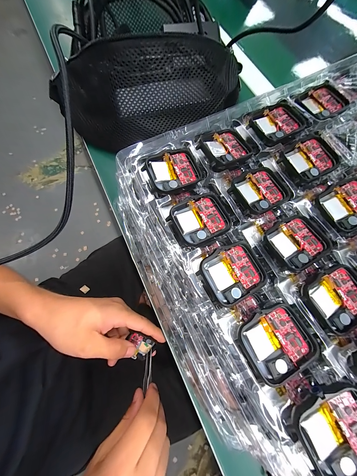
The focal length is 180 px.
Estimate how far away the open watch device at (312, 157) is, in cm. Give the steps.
Opposite edges: (287, 175), (330, 147)
Actual size ≈ 4.6 cm
Apparent size = √((330 − 287)² + (175 − 147)²) = 51 px
Depth = focal length × actual size ÷ apparent size = 180 × 4.6 ÷ 51 = 16.2 cm
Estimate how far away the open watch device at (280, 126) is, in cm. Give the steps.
Opposite edges: (256, 135), (301, 115)
Actual size ≈ 4.7 cm
Apparent size = √((301 − 256)² + (135 − 115)²) = 49 px
Depth = focal length × actual size ÷ apparent size = 180 × 4.7 ÷ 49 = 17.3 cm
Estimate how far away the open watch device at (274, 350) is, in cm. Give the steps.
Opposite edges: (259, 310), (304, 368)
Actual size ≈ 4.7 cm
Apparent size = √((304 − 259)² + (368 − 310)²) = 73 px
Depth = focal length × actual size ÷ apparent size = 180 × 4.7 ÷ 73 = 11.6 cm
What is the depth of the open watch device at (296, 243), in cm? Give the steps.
Opposite edges: (273, 260), (315, 226)
Actual size ≈ 4.2 cm
Apparent size = √((315 − 273)² + (260 − 226)²) = 54 px
Depth = focal length × actual size ÷ apparent size = 180 × 4.2 ÷ 54 = 14.0 cm
